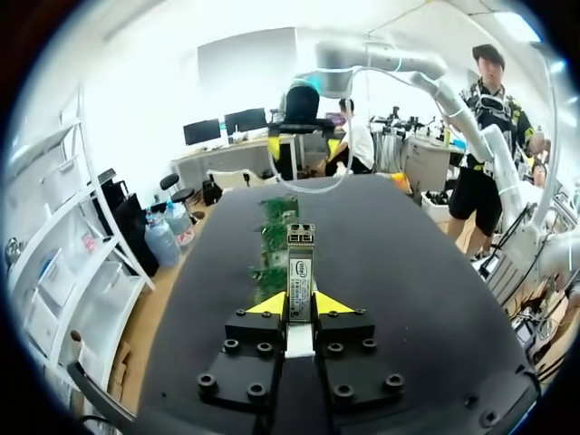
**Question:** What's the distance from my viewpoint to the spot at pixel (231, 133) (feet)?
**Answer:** 8 ft.

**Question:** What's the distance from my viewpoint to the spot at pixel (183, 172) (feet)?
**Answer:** 8 ft.

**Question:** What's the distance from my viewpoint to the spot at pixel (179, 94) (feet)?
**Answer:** 7 ft.

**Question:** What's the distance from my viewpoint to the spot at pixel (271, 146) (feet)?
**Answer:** 1 ft.

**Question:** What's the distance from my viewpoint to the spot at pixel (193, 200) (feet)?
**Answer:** 9 ft.

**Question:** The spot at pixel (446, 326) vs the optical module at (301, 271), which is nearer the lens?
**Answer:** The optical module at (301, 271).

